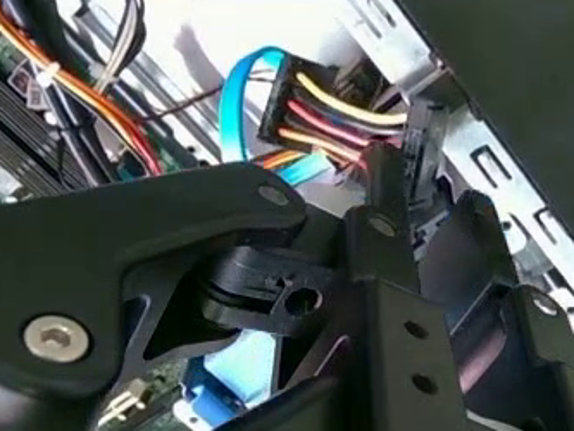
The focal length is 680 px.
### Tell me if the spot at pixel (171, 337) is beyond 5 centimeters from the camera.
yes

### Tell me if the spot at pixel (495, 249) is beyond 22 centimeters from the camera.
no

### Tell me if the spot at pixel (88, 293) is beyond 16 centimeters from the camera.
no

